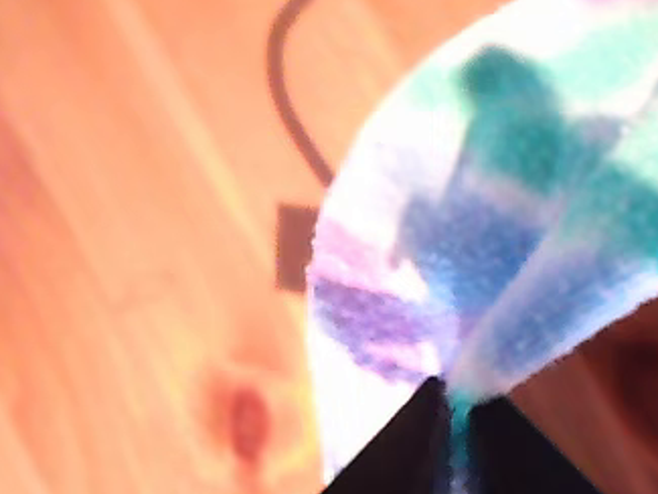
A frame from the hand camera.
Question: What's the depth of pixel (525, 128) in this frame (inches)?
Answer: The depth is 6.3 in.

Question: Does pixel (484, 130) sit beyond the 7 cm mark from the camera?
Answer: Yes

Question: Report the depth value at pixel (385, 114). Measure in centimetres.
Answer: The depth is 17.3 cm.

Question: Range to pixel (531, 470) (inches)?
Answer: It's about 3.9 in away.

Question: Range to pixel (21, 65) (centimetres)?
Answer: Somewhere near 22.5 cm.

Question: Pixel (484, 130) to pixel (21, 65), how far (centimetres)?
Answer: Roughly 11.9 cm in a straight line.

